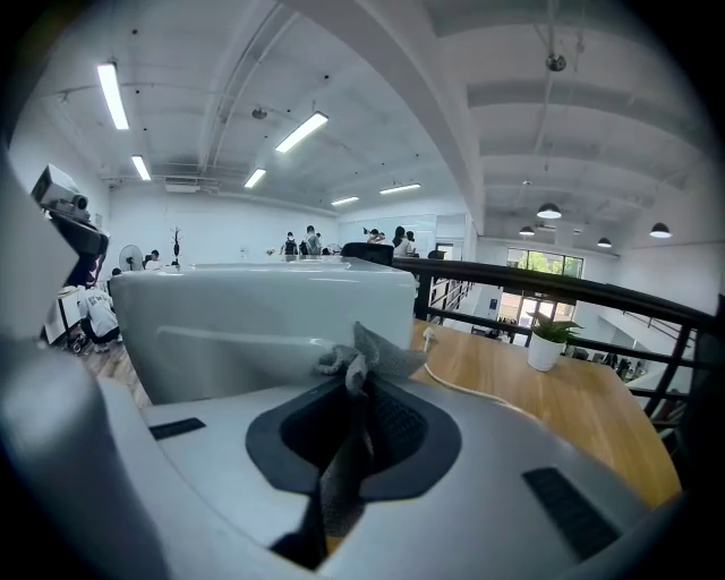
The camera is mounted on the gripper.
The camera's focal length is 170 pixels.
Q: Which object, the spot near (x=261, y=318) or the spot at (x=237, y=246), has more distance to the camera?
A: spot at (x=237, y=246)
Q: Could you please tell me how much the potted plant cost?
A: Sorry, the photo can't show its price.
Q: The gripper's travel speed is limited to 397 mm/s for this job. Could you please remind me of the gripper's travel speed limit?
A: It is 397 mm/s.
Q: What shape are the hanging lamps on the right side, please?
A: They are dome-shaped.
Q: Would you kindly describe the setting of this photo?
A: It is a bright, open indoor space with white walls, resembling an office or workshop.
